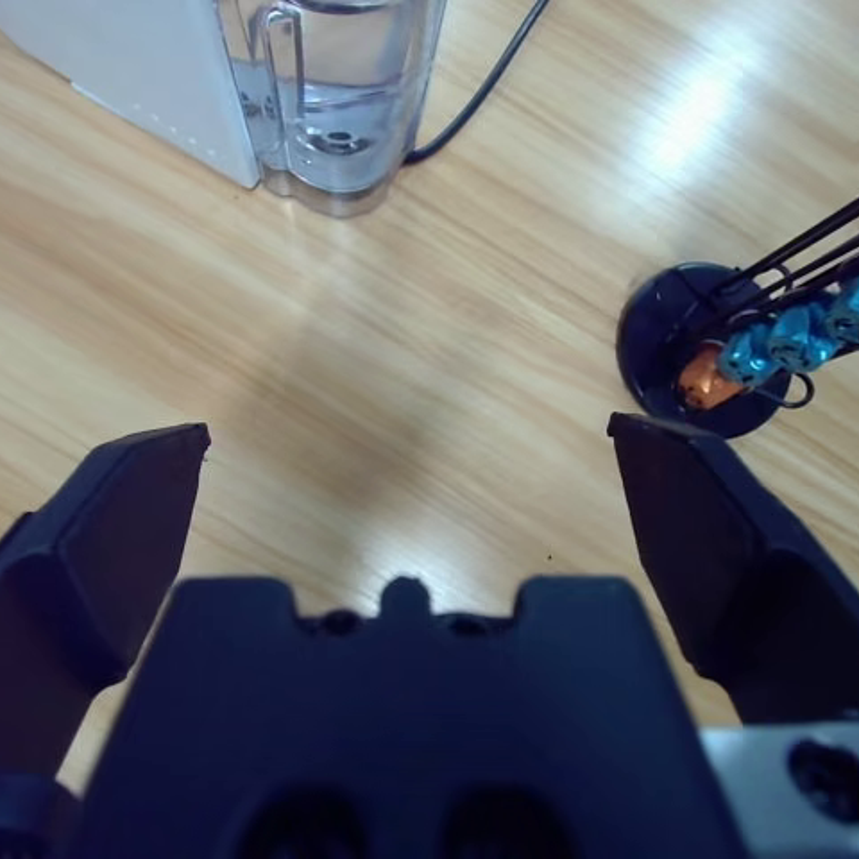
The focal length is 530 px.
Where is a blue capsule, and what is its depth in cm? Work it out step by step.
Pixel: (747, 362)
Opposite edges: (739, 332), (754, 387)
Span in pixels = √((754 − 739)² + (387 − 332)²) = 57 px
True span ≈ 2.8 cm
Distance = focal length × true span ÷ span in pixels = 530 × 2.8 ÷ 57 = 26.0 cm
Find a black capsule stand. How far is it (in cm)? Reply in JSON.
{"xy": [691, 303], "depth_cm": 32.2}
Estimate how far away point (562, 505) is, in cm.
31.1
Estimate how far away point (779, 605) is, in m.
0.074
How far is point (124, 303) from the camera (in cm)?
29.7
